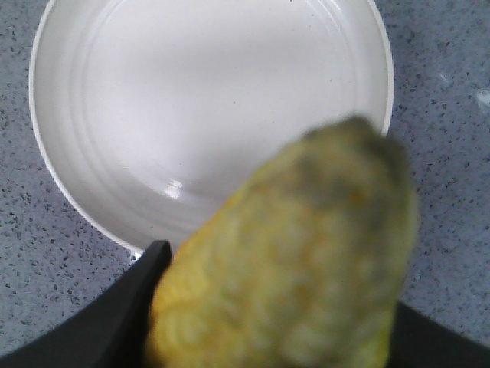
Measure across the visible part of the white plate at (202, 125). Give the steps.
Real size ≈ 18.9 cm
Edge pixels: (34, 125), (387, 125)
Size in pixels = 387 - 34 = 353 px
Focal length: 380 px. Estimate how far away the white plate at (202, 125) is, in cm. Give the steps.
Depth = focal length · real size / size in pixels = 380 · 18.9 / 353 = 20.3 cm
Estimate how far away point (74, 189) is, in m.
0.21
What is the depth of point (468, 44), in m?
0.22
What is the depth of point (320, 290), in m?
0.07
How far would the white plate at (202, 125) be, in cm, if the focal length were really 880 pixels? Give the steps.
Depth = focal length · real size / size in pixels = 880 · 18.9 / 353 = 47.1 cm
